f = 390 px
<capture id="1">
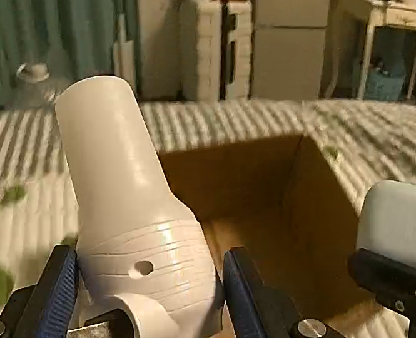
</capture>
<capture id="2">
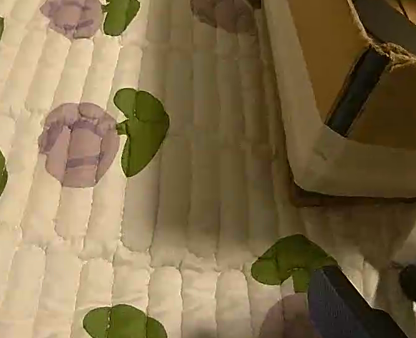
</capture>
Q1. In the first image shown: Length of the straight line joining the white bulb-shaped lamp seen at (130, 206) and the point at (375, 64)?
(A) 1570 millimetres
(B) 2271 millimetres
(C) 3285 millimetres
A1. B

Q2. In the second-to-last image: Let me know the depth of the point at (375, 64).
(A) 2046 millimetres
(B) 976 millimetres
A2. A

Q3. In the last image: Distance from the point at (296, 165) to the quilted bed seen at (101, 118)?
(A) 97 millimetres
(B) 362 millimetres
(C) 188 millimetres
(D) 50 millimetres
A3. A

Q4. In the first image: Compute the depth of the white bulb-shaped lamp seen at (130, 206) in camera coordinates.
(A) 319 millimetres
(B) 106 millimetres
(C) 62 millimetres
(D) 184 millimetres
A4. B

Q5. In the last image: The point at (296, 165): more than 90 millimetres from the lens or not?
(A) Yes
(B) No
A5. A

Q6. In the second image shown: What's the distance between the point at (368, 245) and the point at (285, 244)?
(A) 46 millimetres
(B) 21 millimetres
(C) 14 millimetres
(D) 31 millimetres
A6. A

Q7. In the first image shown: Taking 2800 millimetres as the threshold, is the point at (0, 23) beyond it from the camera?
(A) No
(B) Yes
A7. A

